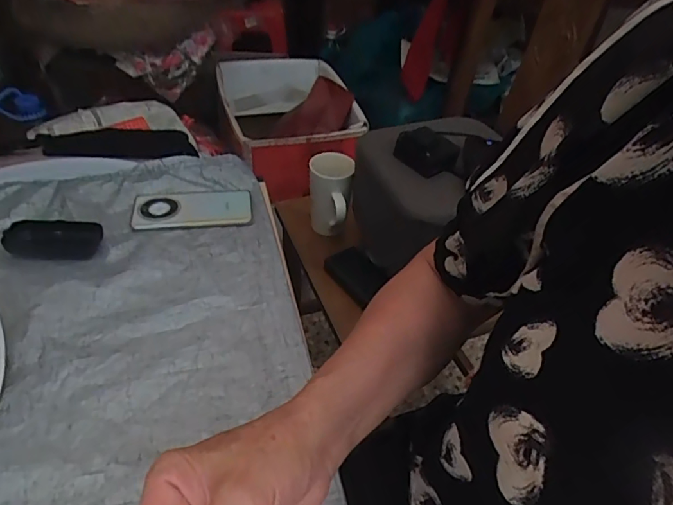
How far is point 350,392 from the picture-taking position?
31.1 centimetres

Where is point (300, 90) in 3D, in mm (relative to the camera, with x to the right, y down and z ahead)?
(-139, -619, 1849)

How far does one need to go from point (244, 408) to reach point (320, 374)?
183 mm

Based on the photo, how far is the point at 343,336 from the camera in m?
0.821

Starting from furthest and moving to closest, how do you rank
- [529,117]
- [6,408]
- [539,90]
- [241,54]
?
[241,54] > [539,90] > [6,408] > [529,117]

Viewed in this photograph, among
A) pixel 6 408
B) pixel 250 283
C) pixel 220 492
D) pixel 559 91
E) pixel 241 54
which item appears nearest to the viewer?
pixel 220 492

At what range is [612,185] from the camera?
24.4cm

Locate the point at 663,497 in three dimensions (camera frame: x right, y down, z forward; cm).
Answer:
(13.5, 10.1, 19.9)

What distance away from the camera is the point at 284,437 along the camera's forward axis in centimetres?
26.4

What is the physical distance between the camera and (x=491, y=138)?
0.817 m

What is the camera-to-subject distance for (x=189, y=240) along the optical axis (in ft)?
2.082

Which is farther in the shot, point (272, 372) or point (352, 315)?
point (352, 315)

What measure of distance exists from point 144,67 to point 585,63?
1.186 meters

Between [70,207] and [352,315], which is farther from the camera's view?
[352,315]

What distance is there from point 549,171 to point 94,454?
16.63 inches

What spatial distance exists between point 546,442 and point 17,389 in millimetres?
464

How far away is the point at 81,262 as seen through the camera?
23.22 inches

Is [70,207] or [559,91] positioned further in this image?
[70,207]

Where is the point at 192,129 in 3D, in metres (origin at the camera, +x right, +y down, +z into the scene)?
(-0.362, -0.310, 1.215)

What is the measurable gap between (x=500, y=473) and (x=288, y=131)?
4.596 feet

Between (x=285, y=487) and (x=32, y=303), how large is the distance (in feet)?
1.388

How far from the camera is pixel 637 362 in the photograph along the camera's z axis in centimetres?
22.2

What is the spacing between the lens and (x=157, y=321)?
53.6 cm
